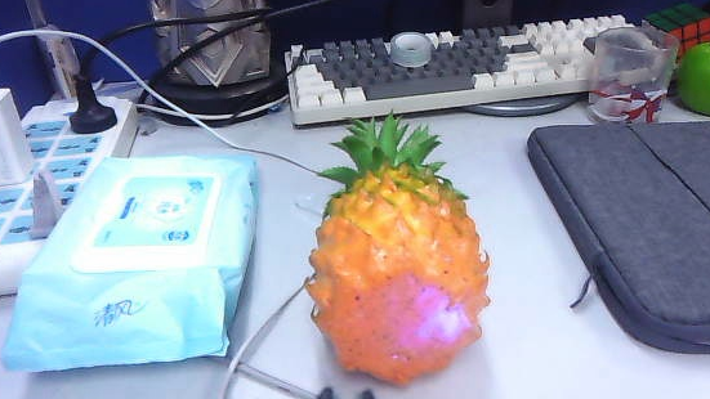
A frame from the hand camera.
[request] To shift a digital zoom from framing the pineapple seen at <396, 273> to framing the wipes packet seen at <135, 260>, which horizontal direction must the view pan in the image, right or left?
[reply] Left
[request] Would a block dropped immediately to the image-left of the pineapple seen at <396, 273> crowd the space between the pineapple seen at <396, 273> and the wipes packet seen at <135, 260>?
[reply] Yes
